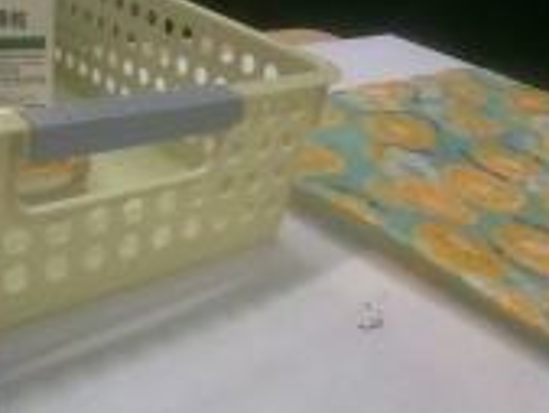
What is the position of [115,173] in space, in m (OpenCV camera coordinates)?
(-0.081, -0.016, 0.357)

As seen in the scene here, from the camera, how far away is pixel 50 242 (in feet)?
0.756

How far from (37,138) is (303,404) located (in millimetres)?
121

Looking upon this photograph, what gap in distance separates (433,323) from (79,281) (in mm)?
143

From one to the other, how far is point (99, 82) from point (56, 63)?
0.157 ft

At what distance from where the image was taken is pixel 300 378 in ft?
0.808

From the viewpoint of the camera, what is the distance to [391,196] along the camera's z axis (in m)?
0.364

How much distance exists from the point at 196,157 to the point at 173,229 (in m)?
0.099

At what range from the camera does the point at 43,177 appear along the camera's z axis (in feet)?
0.987

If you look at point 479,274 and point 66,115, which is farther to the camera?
point 479,274

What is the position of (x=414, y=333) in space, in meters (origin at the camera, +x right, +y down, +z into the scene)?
(0.056, 0.051, 0.283)

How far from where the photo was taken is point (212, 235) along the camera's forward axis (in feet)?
0.956

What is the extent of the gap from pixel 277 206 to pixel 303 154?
0.249 feet

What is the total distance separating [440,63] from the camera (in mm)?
680

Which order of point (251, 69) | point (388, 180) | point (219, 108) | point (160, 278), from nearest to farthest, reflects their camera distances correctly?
point (219, 108), point (160, 278), point (251, 69), point (388, 180)

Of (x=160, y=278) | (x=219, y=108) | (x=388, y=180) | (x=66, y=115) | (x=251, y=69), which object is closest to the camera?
(x=66, y=115)

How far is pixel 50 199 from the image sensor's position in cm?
30.3

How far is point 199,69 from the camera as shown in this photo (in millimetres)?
360

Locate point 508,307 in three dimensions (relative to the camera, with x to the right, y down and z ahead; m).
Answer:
(0.099, 0.043, 0.301)

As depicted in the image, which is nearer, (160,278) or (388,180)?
(160,278)

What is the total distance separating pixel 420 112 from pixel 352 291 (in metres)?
0.234

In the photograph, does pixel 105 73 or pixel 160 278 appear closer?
pixel 160 278

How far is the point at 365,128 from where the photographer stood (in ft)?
1.444
